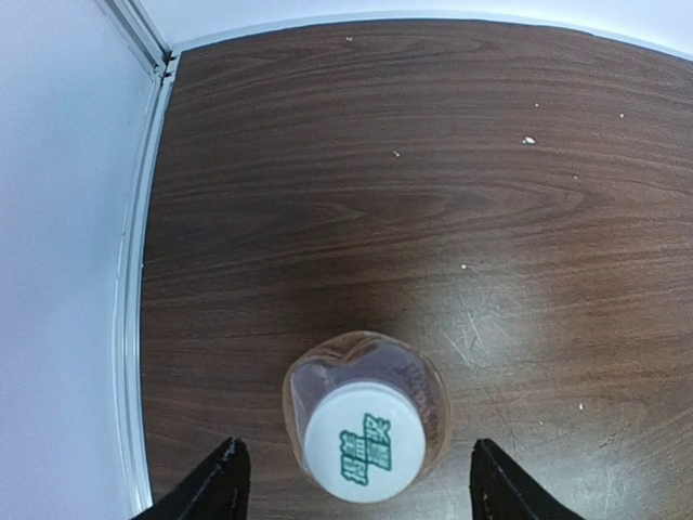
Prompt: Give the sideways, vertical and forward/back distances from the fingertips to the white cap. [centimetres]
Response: 0.1 centimetres to the right, 1.7 centimetres up and 0.7 centimetres back in the gripper frame.

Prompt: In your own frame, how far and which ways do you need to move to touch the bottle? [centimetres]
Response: That's 0.1 centimetres to the right, 2.5 centimetres up and 0.1 centimetres back.

